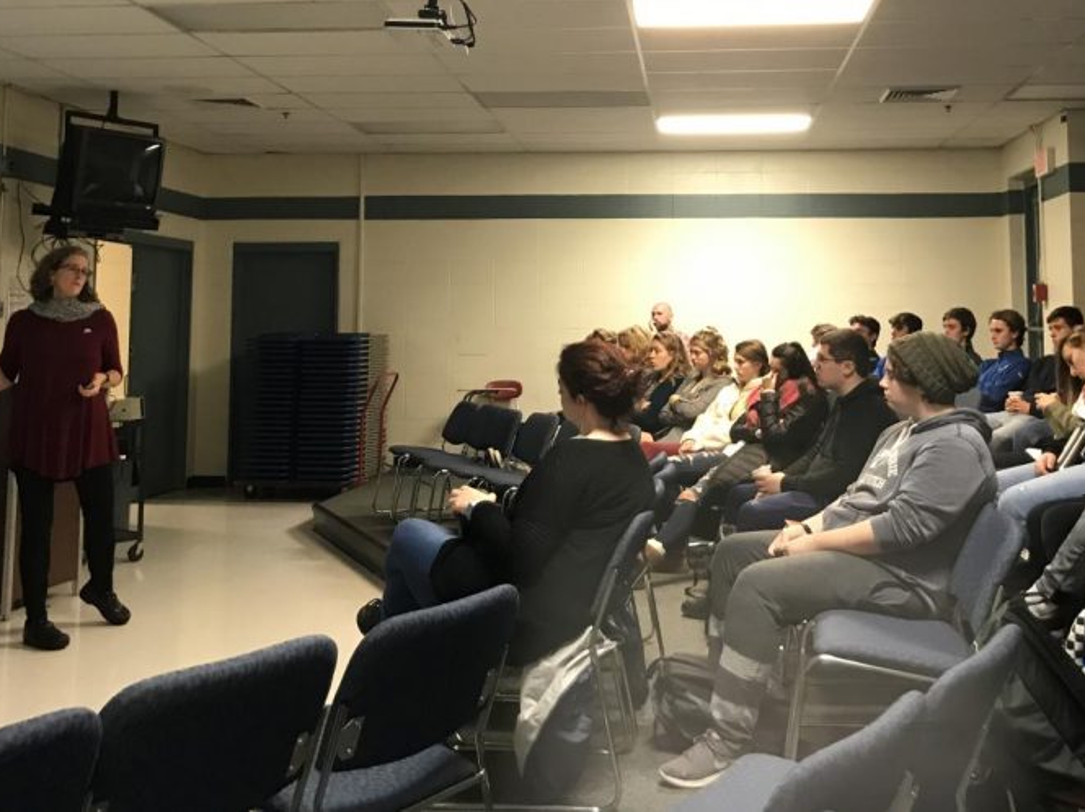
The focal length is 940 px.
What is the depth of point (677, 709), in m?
2.85
